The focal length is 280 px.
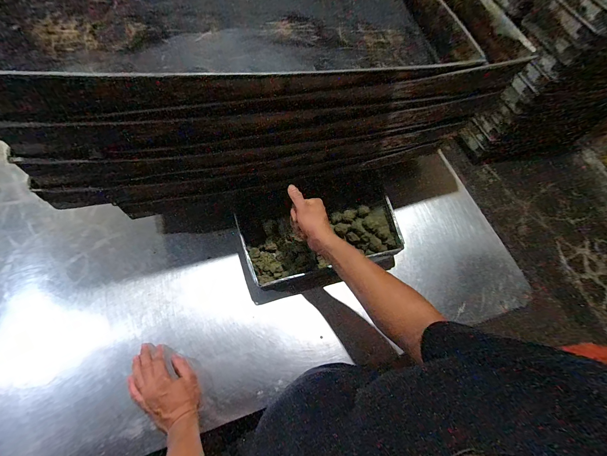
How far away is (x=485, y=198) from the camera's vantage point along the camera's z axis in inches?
27.62

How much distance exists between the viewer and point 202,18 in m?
0.49

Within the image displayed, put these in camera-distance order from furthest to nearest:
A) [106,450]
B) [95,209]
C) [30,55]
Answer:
[95,209] → [106,450] → [30,55]

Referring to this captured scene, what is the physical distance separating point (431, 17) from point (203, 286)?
78.5 cm

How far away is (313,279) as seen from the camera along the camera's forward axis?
637 millimetres

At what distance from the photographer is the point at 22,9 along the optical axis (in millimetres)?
451

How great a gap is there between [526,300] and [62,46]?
3.433 ft

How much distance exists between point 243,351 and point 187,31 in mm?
626

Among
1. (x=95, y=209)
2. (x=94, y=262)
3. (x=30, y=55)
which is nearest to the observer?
(x=30, y=55)

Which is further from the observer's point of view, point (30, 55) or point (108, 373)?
point (108, 373)

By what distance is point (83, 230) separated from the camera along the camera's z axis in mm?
677

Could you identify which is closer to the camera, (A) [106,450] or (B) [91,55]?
(B) [91,55]

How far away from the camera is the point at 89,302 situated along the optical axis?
608 millimetres

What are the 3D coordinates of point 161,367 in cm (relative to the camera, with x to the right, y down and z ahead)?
(-27.6, 27.0, 53.4)

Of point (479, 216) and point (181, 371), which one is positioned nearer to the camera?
point (181, 371)

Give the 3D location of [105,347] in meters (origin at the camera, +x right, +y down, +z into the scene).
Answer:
(-0.417, 0.251, 0.580)

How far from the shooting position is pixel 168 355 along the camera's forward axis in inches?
22.05

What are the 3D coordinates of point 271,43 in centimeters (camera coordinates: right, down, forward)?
(-5.9, -34.4, 51.6)

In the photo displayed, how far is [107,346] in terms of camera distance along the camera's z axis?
0.58 m

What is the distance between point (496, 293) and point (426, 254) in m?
0.19

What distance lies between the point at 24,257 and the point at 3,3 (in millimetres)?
502

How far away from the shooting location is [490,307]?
667mm

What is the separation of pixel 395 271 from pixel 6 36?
83.1 cm
